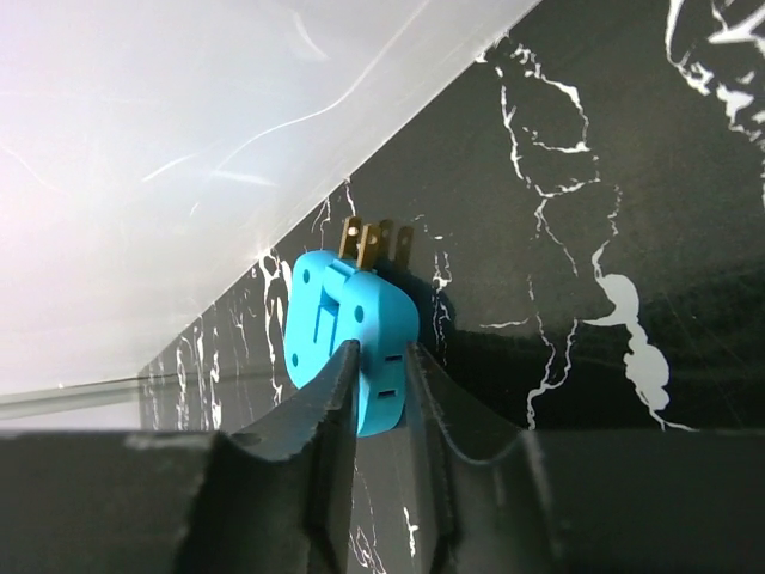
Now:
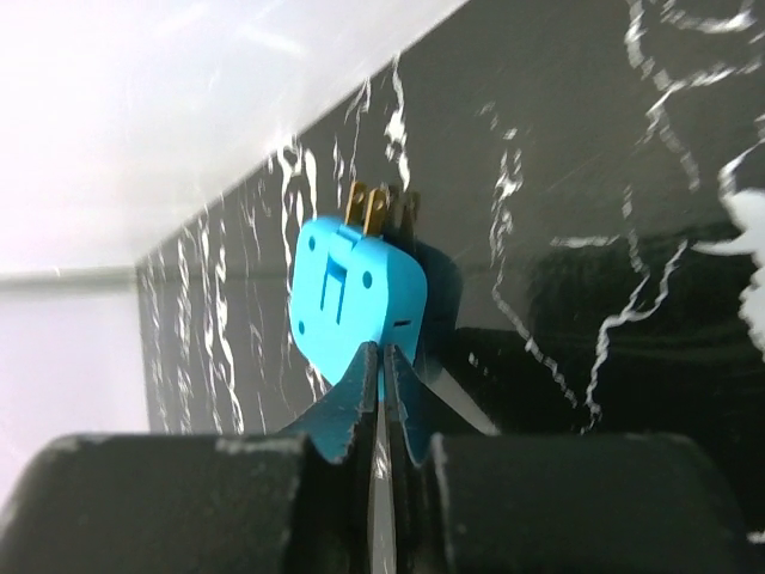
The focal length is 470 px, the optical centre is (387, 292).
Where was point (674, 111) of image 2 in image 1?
[551, 214]
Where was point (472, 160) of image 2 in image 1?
[413, 260]
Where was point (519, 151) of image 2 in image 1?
[446, 252]
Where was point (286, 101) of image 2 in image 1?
[260, 219]
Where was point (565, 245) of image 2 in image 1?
[492, 326]
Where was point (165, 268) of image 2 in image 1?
[164, 375]
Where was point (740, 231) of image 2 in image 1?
[613, 306]
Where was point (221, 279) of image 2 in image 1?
[215, 380]
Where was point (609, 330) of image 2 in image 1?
[533, 400]
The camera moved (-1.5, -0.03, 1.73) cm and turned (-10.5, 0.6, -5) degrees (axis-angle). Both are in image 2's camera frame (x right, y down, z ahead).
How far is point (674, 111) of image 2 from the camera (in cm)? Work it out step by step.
Match in image 1: (551, 214)
Lens distortion: small
Corrected for the turn = (551, 214) rotated by (10.5, -0.6, 5) degrees = (563, 138)
Disparity in x = 563 − 674 = -111 px
Pixels from centre = 563 − 387 = 176 px
Depth = (focal length × move right − pixels from centre × move ahead) / disparity = (470 × (-1.5) − 176 × 1.73) / (-111) = (-705 − 304.48) / (-111) = -1009.48 / (-111) = 9.1 cm
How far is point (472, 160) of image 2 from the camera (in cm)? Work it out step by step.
Match in image 1: (413, 260)
Lens distortion: small
Corrected for the turn = (413, 260) rotated by (10.5, -0.6, 5) degrees = (415, 174)
Disparity in x = 415 − 472 = -57 px
Pixels from centre = 415 − 387 = 28 px
Depth = (focal length × move right − pixels from centre × move ahead) / disparity = (470 × (-1.5) − 28 × 1.73) / (-57) = (-705 − 48.44) / (-57) = -753.44 / (-57) = 13.2 cm
